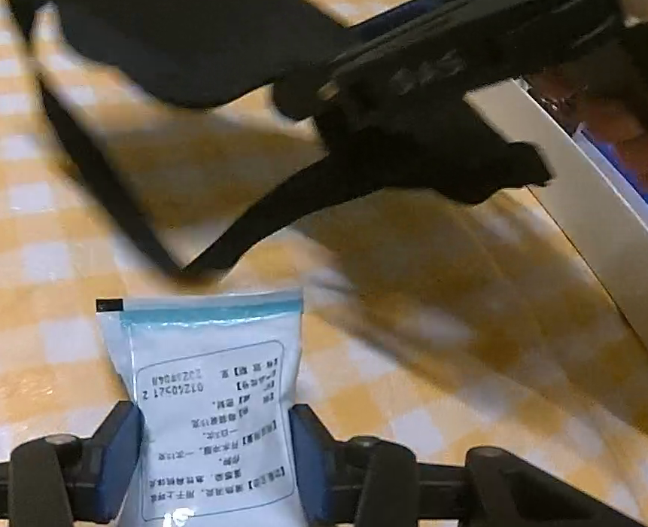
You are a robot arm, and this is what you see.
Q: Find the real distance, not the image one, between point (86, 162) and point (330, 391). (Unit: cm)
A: 15.9 centimetres
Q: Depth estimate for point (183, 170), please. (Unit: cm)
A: 27.2 centimetres
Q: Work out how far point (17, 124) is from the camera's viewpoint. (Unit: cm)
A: 25.7 centimetres
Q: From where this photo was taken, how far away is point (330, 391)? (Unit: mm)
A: 223 millimetres
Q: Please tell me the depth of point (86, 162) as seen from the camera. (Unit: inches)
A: 10.0 inches
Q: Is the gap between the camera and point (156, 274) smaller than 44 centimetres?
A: yes
